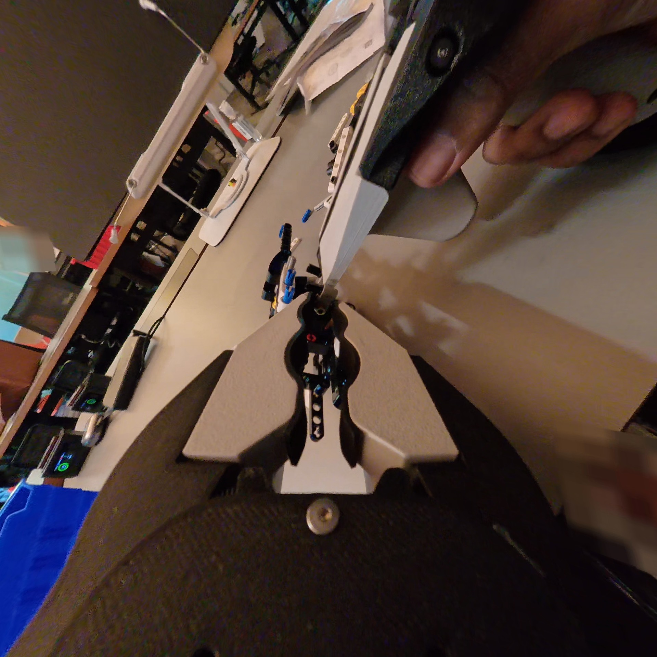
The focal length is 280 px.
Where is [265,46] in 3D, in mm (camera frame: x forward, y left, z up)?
(4055, 924, 4150)

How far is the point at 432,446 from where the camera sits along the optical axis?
6.6 cm

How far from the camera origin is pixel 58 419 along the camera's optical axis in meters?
1.90

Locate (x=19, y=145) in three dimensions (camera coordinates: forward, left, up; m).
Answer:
(0.355, 0.398, 0.235)

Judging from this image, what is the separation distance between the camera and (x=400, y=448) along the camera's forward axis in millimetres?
65

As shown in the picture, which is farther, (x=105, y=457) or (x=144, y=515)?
(x=105, y=457)

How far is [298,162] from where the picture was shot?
0.39 metres

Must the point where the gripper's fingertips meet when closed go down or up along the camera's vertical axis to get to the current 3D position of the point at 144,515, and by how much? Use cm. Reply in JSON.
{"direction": "down", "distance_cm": 5.1}

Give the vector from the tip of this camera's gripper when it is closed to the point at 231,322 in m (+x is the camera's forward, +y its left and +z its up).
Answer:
(0.187, 0.120, -0.007)

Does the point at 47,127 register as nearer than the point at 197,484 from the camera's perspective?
No

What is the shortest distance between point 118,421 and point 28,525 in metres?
0.24

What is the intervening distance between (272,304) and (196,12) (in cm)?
46.0

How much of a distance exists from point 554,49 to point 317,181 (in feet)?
0.91

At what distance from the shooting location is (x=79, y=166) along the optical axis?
1.219 feet

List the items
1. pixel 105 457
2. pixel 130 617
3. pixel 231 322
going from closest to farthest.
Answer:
pixel 130 617, pixel 231 322, pixel 105 457

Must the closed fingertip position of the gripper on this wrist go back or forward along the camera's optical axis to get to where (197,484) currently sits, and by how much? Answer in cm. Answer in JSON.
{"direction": "back", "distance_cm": 9.4}

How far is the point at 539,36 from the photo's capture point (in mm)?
79

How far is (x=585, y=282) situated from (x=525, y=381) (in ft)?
0.17

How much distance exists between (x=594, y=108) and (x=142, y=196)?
48.3 centimetres

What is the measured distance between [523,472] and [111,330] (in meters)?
2.09

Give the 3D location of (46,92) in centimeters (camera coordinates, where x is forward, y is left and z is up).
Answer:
(34.7, 35.5, 29.7)

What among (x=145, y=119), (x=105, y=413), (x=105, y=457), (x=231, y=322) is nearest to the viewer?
(x=231, y=322)

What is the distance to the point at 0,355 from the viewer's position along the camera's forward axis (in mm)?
1650

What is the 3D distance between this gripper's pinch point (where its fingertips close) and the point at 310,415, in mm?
67

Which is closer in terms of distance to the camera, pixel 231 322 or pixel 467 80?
pixel 467 80

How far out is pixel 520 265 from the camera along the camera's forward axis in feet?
0.47

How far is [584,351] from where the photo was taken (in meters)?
0.12
